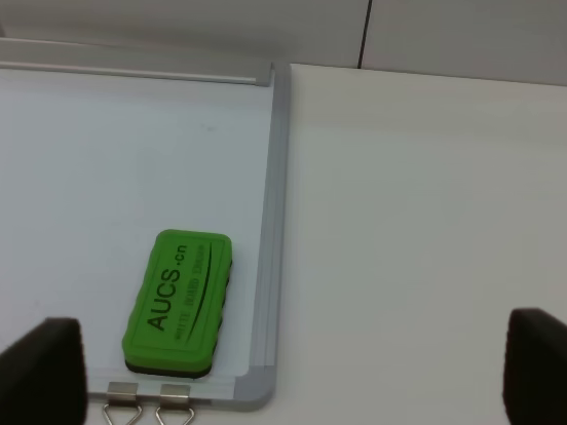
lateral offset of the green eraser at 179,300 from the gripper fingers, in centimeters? 6.1 cm left
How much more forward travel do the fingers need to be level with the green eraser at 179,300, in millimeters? 265 mm
